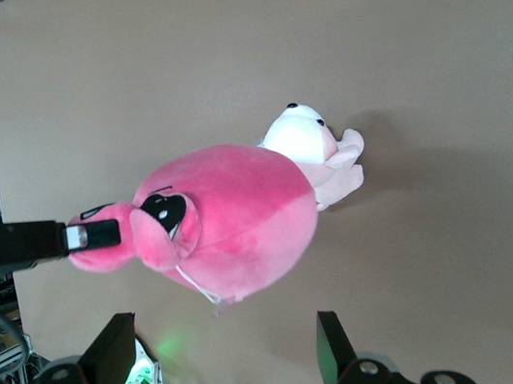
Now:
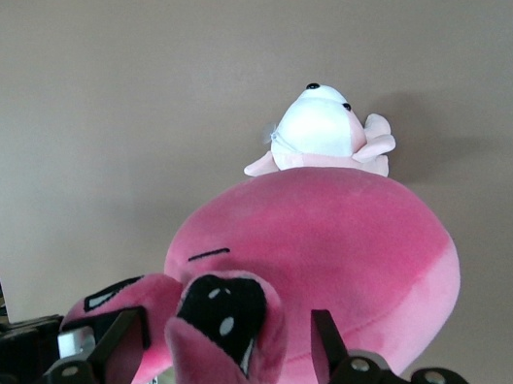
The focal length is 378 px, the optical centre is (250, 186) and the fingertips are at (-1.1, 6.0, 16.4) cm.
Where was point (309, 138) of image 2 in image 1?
[288, 148]
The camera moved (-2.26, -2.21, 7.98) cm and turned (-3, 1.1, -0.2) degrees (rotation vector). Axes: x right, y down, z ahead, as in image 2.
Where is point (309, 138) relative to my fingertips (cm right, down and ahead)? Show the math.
In image 1: (288, 148)
Lens distortion: small
Without the rotation = (288, 148) rotated by (3, -1.1, 0.2) degrees = (281, 128)
Disparity in x = 281 − 309 = -28 px
Pixels from centre = 281 − 250 = 31 px
Depth = (focal length × move right − pixels from centre × move ahead) ÷ disparity = (378 × (-2.26) − 31 × 7.98) ÷ (-28) = (-854.28 − 247.38) ÷ (-28) = -1101.66 ÷ (-28) = 39.3 cm
Right of the camera = (x − centre x) × depth ÷ focal length = (309 − 250) × 39.3 ÷ 378 = 6.1 cm
Down from the camera = (y − centre y) × depth ÷ focal length = (138 − 186) × 39.3 ÷ 378 = -5.0 cm
Offset = (right, down, depth) − fingertips = (6.1, -5.0, 39.3) − (-1.1, 6.0, 16.4) = (7.2, -11.0, 22.9) cm
If I closed now, would that point be between the fingertips? no
